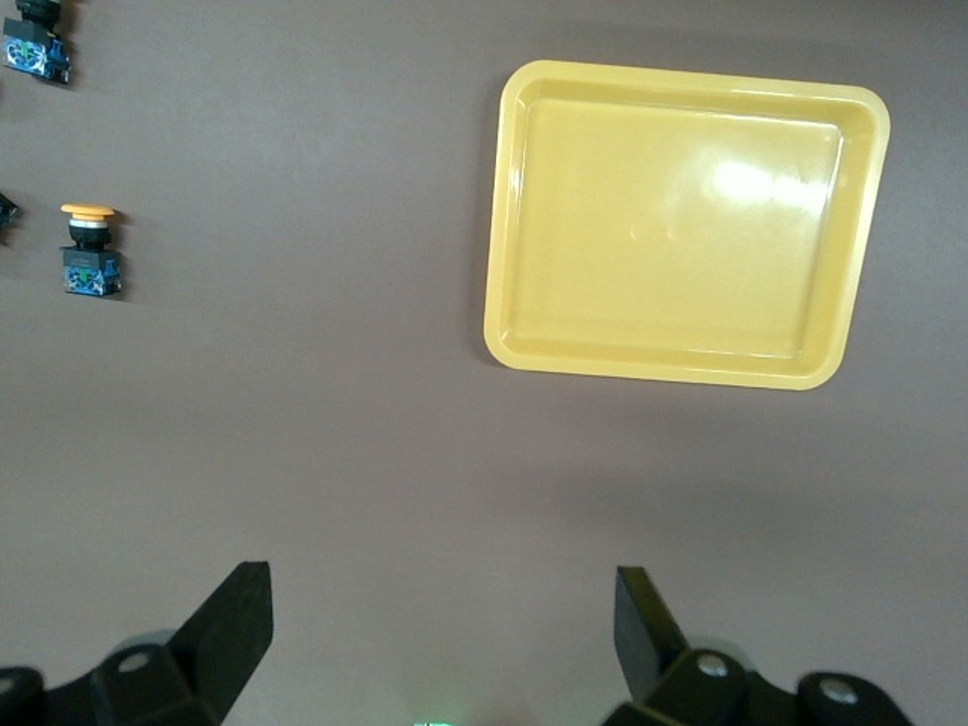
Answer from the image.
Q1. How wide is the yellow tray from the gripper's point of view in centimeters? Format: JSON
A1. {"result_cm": 33.4}

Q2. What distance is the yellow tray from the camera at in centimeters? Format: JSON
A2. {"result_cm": 53.8}

